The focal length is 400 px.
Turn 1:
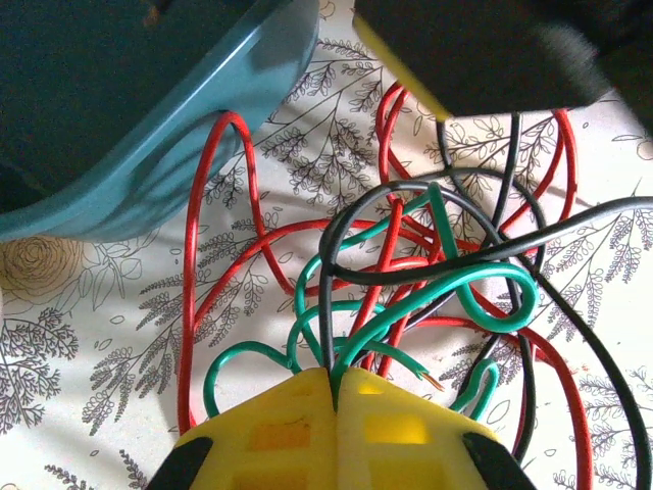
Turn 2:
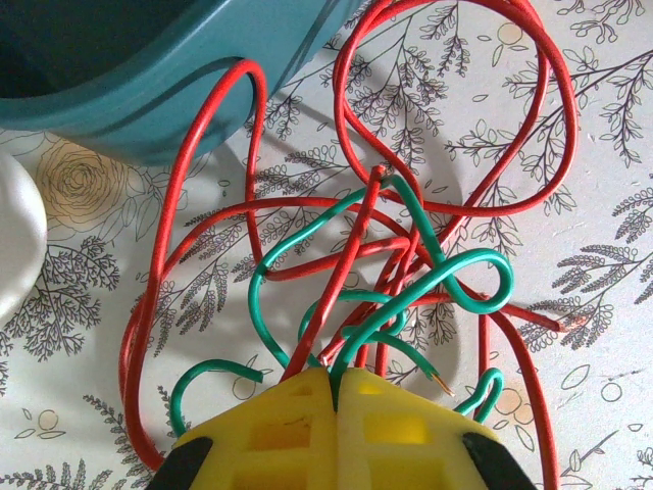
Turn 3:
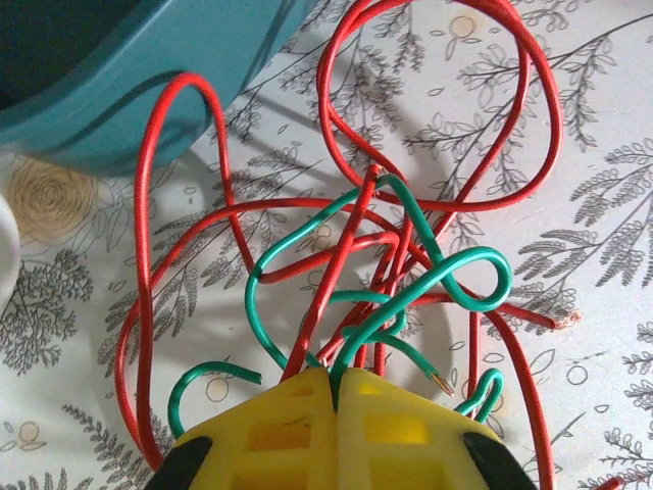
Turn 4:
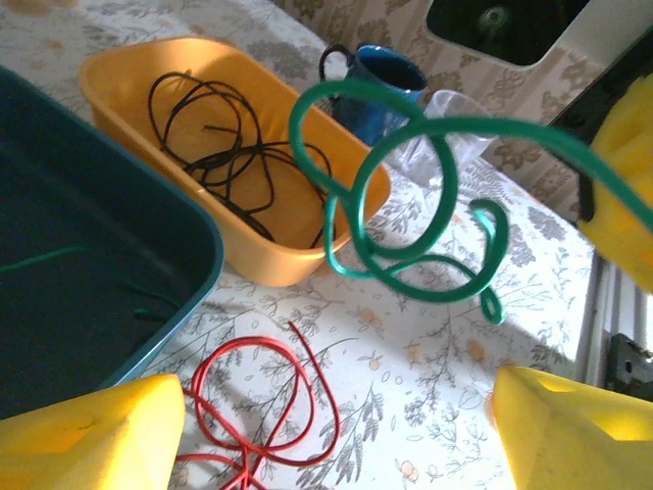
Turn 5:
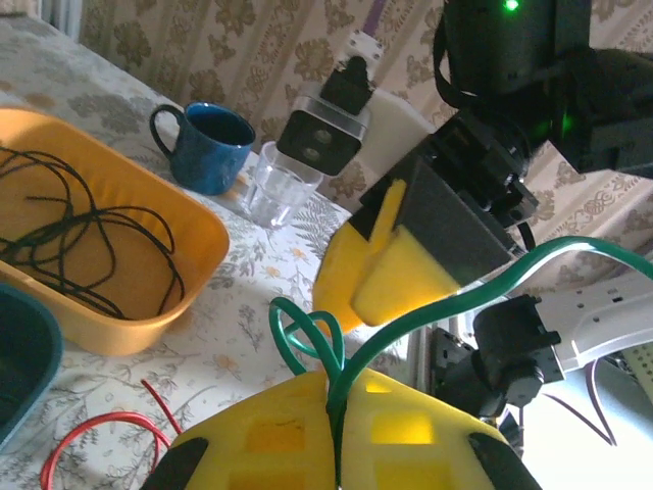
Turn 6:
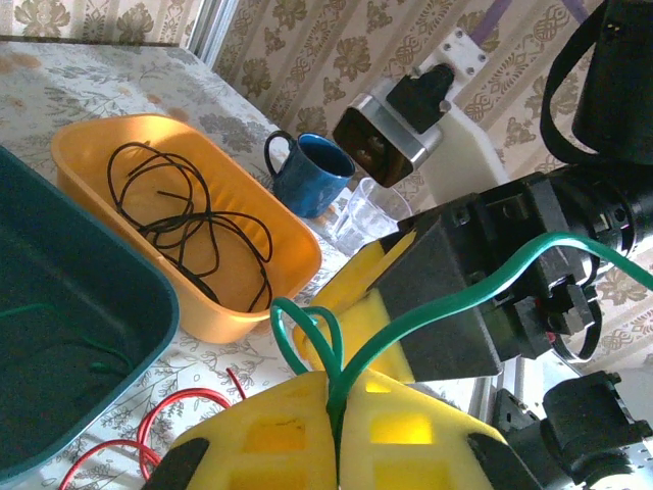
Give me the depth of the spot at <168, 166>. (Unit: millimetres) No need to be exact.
446 millimeters.

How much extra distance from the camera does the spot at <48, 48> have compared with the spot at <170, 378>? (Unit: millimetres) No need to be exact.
190 millimeters.

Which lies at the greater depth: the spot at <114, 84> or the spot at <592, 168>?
The spot at <114, 84>.

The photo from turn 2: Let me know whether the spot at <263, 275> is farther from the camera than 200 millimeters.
No.

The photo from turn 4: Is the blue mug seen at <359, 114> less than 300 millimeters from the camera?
No.

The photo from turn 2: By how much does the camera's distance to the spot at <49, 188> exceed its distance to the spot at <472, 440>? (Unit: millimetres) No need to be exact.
94 millimeters.

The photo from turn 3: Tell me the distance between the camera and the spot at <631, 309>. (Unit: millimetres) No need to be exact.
127 millimeters.

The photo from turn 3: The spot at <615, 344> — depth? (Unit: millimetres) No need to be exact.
126 millimeters.

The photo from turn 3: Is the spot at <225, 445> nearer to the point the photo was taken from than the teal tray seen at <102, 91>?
Yes.

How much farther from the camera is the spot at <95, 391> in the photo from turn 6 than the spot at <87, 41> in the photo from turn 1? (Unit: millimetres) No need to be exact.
99 millimeters.

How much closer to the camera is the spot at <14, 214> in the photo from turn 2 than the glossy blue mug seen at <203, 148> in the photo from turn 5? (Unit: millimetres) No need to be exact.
317 millimeters.

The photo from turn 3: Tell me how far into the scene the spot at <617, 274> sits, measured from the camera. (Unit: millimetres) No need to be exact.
129 millimeters.

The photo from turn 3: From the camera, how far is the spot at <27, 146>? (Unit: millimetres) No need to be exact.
98 millimeters.

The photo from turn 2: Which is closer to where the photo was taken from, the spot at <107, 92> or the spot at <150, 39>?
The spot at <107, 92>.

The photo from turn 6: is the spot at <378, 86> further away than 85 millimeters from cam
Yes.

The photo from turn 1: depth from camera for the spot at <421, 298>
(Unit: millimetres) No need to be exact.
82 millimeters.

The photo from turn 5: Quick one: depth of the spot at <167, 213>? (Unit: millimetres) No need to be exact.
400 millimeters.

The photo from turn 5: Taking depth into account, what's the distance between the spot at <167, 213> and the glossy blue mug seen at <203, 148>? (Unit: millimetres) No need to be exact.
98 millimeters.

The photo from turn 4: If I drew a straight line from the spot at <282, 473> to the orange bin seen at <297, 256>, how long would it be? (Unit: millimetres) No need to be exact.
133 millimeters.

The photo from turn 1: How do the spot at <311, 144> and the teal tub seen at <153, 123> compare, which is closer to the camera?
The teal tub seen at <153, 123>.

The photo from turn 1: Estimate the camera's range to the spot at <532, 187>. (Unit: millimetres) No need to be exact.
158 millimeters.

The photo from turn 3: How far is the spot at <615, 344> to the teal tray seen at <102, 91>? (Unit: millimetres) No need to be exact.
162 millimeters.

